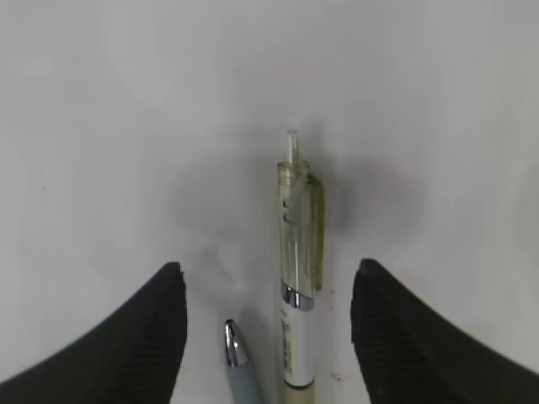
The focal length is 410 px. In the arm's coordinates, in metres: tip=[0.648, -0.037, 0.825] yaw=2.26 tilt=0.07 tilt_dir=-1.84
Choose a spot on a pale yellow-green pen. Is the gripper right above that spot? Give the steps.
Pale yellow-green pen: pixel (300, 277)
Spot straight below the gripper: (269, 228)
Offset right in the image ~ 0.011 m
Offset up in the image ~ -0.015 m
Image right, in the arm's axes = (cos(yaw), sin(yaw)) = (cos(2.26), sin(2.26)) = (-0.636, 0.772)
Image up, in the arm's axes = (-sin(yaw), cos(yaw)) = (-0.772, -0.636)
Move = offset right * image right + offset up * image up = 0.011 * (-0.636, 0.772) + (-0.015) * (-0.772, -0.636) = (0.005, 0.018) m
New position = tip + move = (0.648, -0.037) + (0.005, 0.018) = (0.653, -0.019) m
Length of the move = sqrt(0.005**2 + 0.018**2) = 0.019 m
Lined up (within 0.02 m)? 0.019 < 0.02, so yes
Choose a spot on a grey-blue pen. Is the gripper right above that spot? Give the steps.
Grey-blue pen: pixel (240, 365)
Spot straight below the gripper: (269, 228)
Offset right in the image ~ -0.011 m
Offset up in the image ~ -0.051 m
Image right, in the arm's axes = (cos(yaw), sin(yaw)) = (cos(2.26), sin(2.26)) = (-0.636, 0.772)
Image up, in the arm's axes = (-sin(yaw), cos(yaw)) = (-0.772, -0.636)
Move = offset right * image right + offset up * image up = -0.011 * (-0.636, 0.772) + (-0.051) * (-0.772, -0.636) = (0.046, 0.024) m
New position = tip + move = (0.648, -0.037) + (0.046, 0.024) = (0.694, -0.013) m
Length of the move = sqrt(0.046**2 + 0.024**2) = 0.052 m
Lined up (within 0.02 m)? 0.052 >= 0.02, so no
